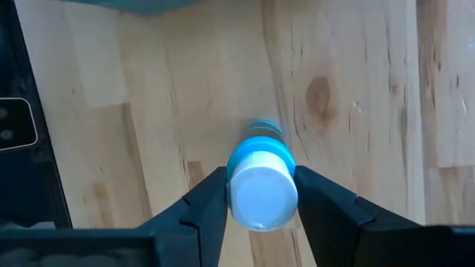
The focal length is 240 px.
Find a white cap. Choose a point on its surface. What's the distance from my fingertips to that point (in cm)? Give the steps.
Where the fingertips would meet: at (265, 174), depth ≈ 10.9 cm
White cap: at (263, 189), depth ≈ 8.6 cm
Forward = object depth − fingertip depth = 8.6 − 10.9 = -2.3 cm
Right of the fingertips ≈ -0.3 cm
Down from the fingertips ≈ 0.1 cm
Total distance = √(forward² + right² + down²) = √((-2.3)² + (-0.3)² + 0.1²) = 2.3 cm
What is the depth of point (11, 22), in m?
0.215
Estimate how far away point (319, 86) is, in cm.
17.2
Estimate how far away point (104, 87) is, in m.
0.208
